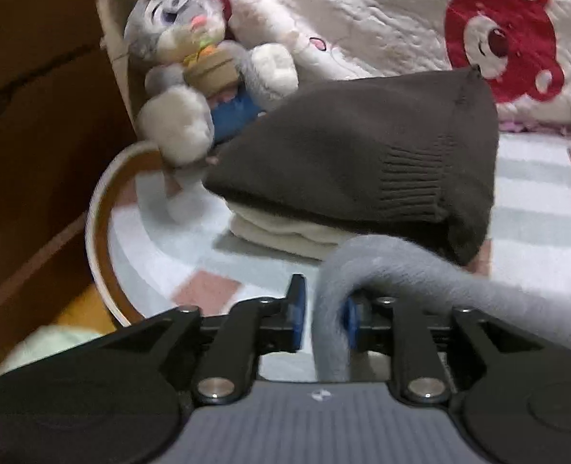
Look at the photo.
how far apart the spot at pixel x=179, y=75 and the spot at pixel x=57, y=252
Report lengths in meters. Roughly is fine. It comes to 0.34 m.
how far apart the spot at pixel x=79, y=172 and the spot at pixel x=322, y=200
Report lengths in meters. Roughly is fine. It comes to 0.30 m.
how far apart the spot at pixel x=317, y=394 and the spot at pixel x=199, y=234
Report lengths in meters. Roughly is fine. It comes to 0.41 m.
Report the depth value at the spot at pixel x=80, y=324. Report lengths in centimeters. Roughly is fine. It's about 37 cm away.
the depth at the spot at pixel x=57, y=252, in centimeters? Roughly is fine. 37 cm or so.
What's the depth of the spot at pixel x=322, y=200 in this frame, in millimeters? 323 mm, roughly.
